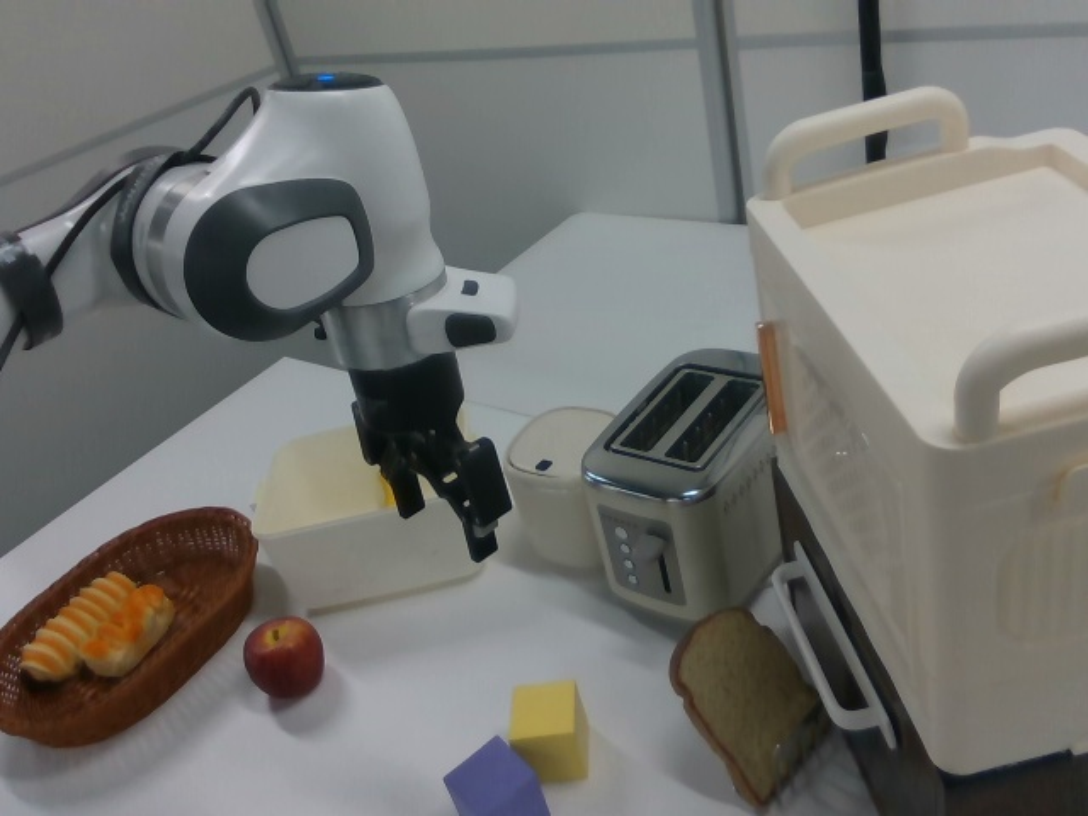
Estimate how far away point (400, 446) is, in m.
0.749
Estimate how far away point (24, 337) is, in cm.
60.3
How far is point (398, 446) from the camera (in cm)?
74.8
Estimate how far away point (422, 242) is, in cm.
65.7
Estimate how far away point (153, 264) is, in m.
0.589
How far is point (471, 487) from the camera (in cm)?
70.2
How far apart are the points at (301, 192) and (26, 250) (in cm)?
16.7
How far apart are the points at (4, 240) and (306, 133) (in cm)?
18.9
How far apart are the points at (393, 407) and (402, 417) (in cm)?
0.9
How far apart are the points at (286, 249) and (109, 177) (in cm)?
15.7
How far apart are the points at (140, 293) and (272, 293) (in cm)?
11.7
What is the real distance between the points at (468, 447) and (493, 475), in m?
0.027
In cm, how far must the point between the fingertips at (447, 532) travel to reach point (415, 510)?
4.4
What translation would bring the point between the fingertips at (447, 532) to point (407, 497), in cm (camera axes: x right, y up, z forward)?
-3.4, 2.6, 2.0
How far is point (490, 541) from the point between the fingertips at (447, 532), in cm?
5.9
